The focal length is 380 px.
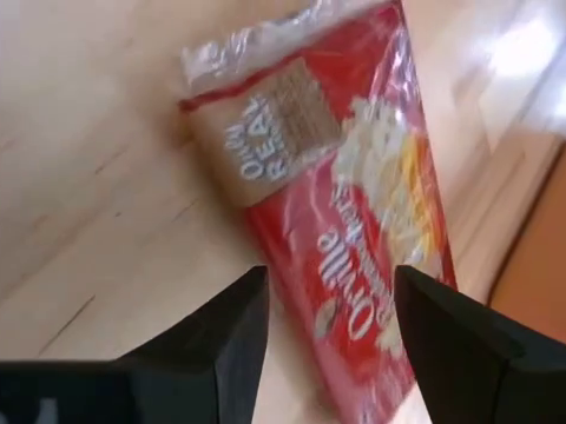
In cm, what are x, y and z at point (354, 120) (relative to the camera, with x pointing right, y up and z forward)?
(2.4, 3.0, 12.6)

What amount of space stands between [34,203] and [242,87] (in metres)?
0.057

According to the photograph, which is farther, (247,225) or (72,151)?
(247,225)

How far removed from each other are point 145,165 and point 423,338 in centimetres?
8.0

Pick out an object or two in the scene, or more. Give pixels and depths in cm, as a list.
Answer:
- bag [327, 200]: 12.3 cm

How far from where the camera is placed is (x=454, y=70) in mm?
197

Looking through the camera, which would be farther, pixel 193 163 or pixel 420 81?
pixel 420 81

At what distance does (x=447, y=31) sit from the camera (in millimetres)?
186

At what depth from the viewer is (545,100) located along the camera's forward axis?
0.979ft

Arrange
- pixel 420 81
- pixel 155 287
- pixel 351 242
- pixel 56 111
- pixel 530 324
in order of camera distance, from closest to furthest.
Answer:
pixel 56 111 < pixel 155 287 < pixel 351 242 < pixel 420 81 < pixel 530 324

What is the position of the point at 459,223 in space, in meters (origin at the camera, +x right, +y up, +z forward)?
(0.108, -0.007, 0.227)

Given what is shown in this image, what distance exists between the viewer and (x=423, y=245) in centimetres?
16.3

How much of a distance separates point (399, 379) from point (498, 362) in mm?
116

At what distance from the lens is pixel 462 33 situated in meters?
0.196

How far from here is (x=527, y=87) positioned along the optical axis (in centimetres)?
27.0

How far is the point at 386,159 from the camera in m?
0.139

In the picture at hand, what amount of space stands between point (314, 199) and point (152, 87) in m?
0.055

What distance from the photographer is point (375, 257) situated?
142 millimetres
